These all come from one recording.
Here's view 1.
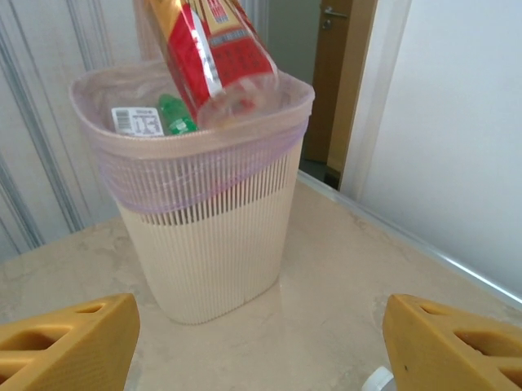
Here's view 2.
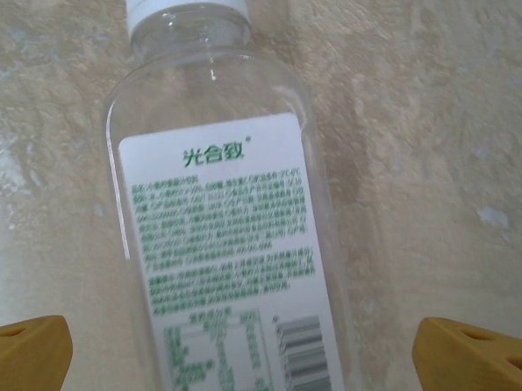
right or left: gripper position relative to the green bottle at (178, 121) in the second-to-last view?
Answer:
Right.
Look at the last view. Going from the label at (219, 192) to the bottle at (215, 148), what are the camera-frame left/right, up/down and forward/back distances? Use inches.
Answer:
Left: 0.0 inches, then up: 0.5 inches, then back: 0.0 inches.
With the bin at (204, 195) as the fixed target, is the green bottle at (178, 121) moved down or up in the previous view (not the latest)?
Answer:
Down.
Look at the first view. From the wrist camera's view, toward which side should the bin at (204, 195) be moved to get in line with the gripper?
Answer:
Right.
